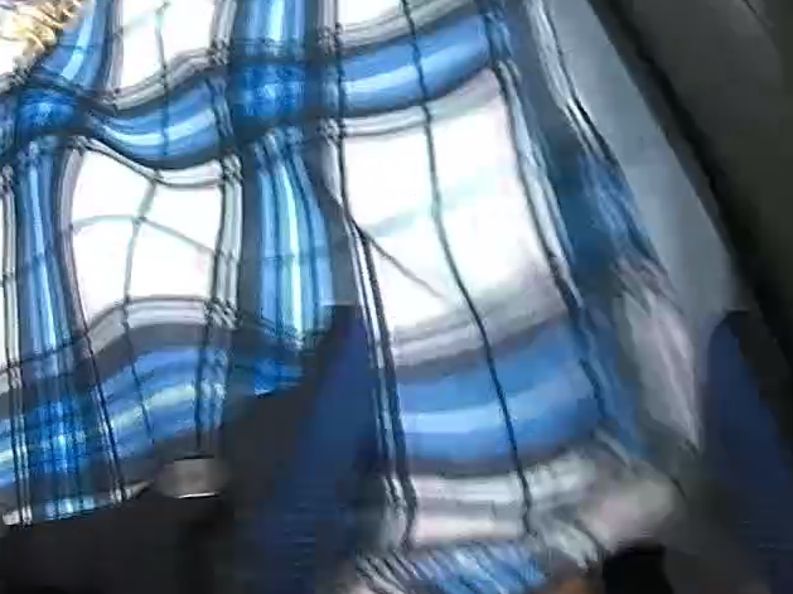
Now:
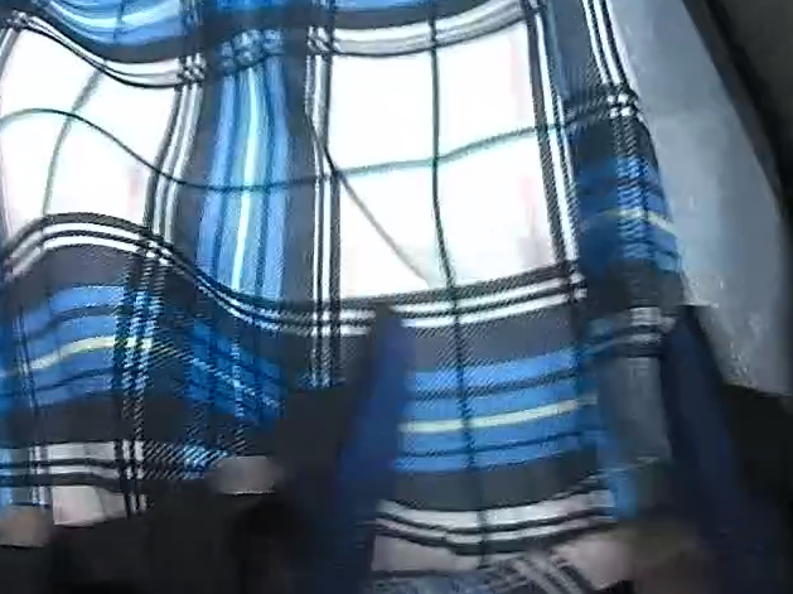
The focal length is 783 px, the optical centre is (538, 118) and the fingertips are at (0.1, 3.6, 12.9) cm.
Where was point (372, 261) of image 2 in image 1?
[407, 299]
